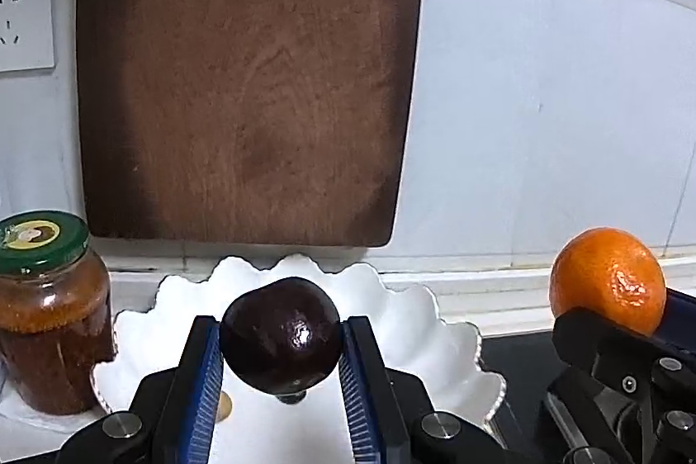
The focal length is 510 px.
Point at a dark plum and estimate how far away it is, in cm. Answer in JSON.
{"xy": [281, 336], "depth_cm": 11.1}
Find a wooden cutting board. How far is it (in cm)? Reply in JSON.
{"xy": [245, 11], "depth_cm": 36.3}
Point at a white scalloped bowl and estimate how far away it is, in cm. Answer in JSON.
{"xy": [439, 358], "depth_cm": 38.7}
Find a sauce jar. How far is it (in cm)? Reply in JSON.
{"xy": [44, 311], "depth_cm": 31.1}
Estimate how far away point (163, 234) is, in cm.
43.1
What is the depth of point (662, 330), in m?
0.142
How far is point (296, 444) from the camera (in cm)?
34.1
